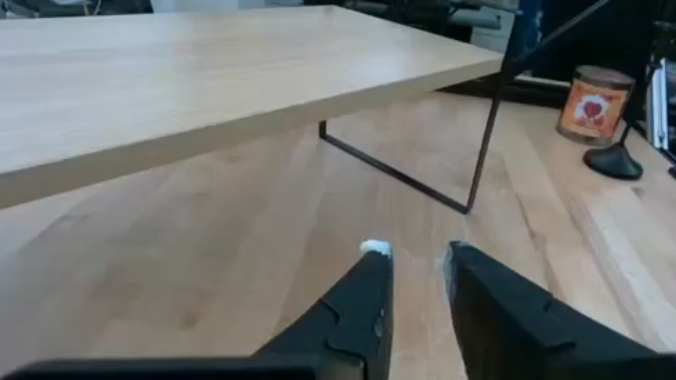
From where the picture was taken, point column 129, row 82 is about 8.3 in away.
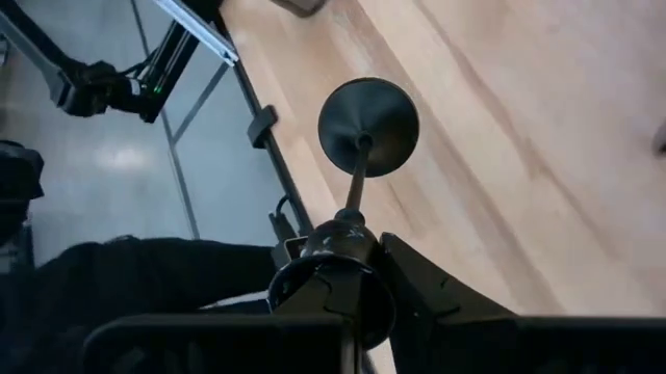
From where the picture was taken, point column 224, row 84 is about 80.6 in away.
